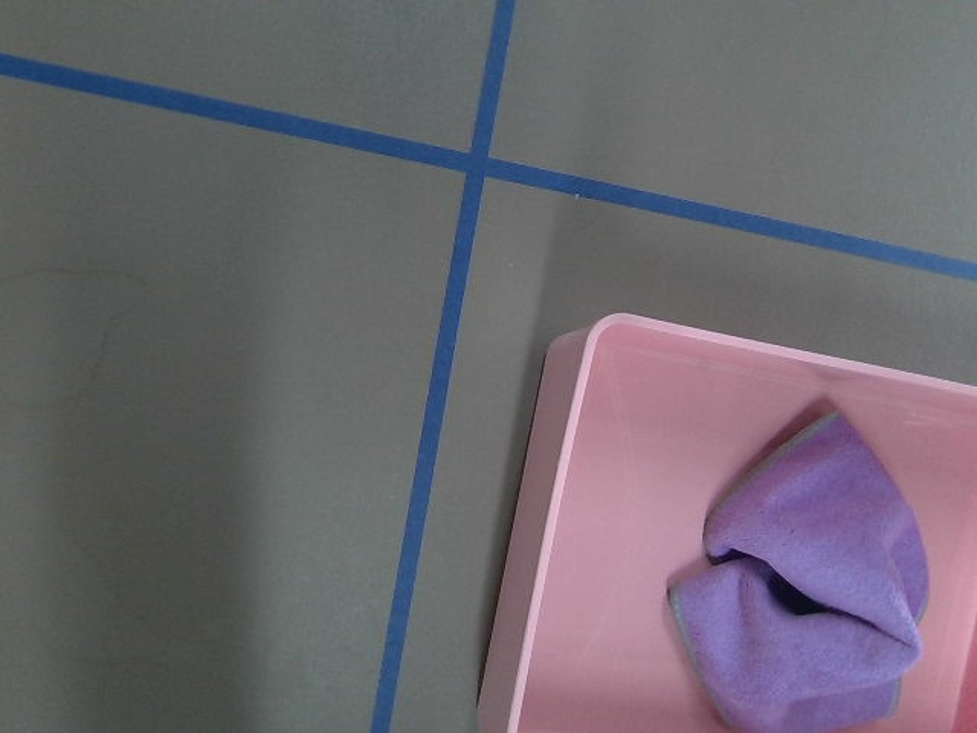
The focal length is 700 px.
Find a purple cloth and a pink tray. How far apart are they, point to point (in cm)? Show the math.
Purple cloth: at (815, 588), depth ≈ 39.0 cm
Pink tray: at (596, 504), depth ≈ 39.5 cm
Offset across the image ≈ 12.9 cm
Depth offset = 39.5 − 39.0 = 0.5 cm
Distance = √(offset across the image² + depth offset²) = √(12.9² + 0.5²) = 12.9 cm
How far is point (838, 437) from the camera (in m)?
0.41
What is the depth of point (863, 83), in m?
0.41
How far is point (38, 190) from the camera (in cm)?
34.0
